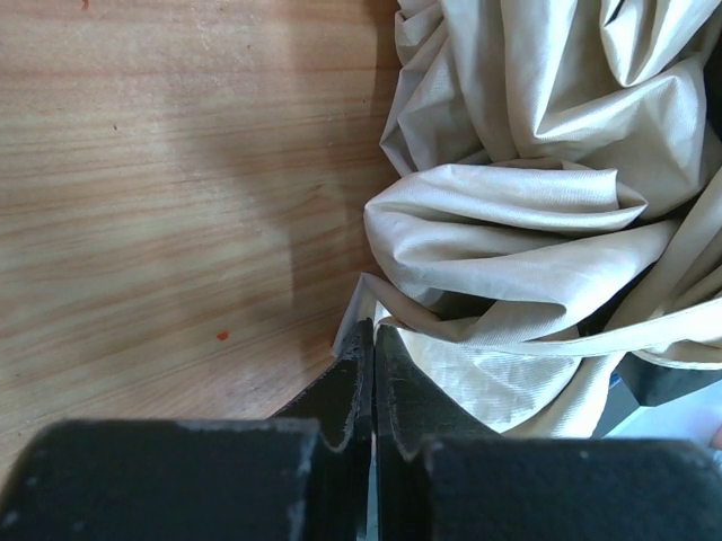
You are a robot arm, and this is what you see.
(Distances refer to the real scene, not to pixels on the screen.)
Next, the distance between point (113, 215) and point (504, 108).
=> 0.09 m.
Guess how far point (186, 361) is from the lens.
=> 0.12 m.
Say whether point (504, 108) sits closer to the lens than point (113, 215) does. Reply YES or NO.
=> NO.
